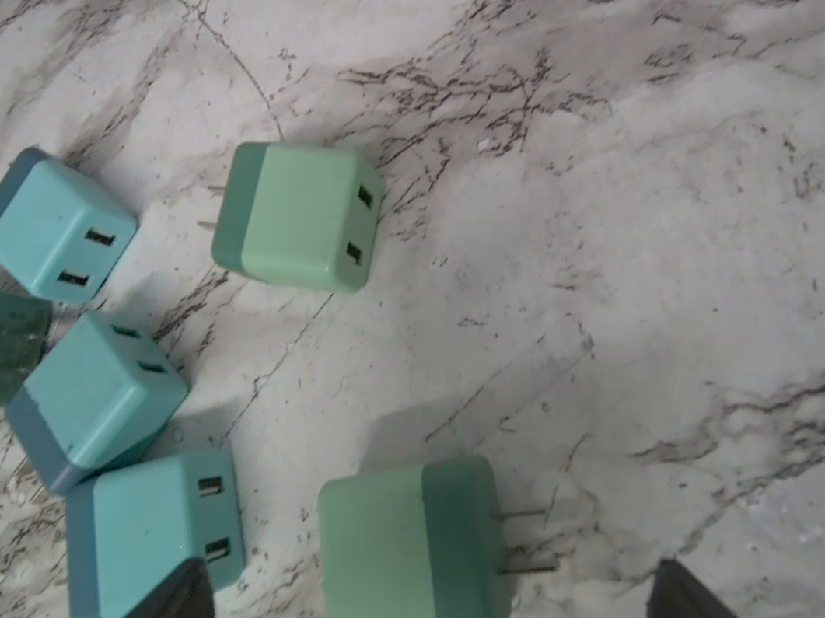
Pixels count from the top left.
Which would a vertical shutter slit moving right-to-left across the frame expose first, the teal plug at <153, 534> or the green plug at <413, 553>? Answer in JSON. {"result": "the green plug"}
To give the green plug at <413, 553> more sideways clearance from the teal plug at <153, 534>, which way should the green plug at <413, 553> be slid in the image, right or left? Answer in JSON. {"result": "right"}
